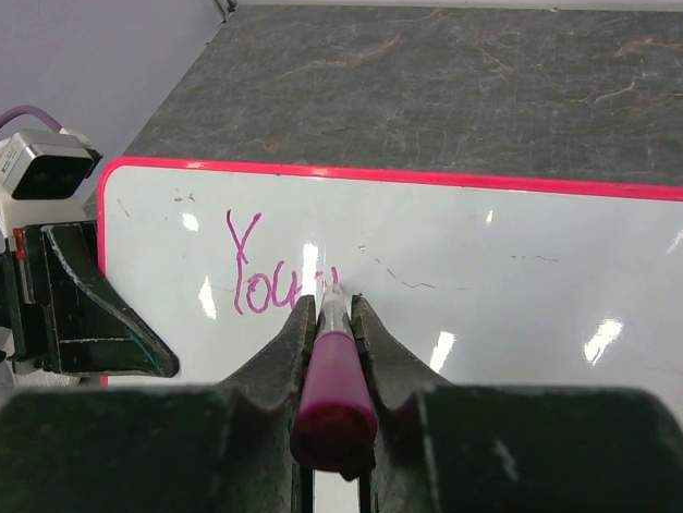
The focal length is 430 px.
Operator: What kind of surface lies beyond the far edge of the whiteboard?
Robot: It is a dark grey, marble-look surface with lighter veins.
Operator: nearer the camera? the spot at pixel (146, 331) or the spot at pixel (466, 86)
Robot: the spot at pixel (146, 331)
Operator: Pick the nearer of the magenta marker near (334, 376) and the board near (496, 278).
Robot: the magenta marker
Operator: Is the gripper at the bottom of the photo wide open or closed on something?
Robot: Closed on a marker
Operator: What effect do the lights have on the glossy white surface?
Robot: Bright glare spots
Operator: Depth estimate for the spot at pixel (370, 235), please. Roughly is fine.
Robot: ~22 centimeters
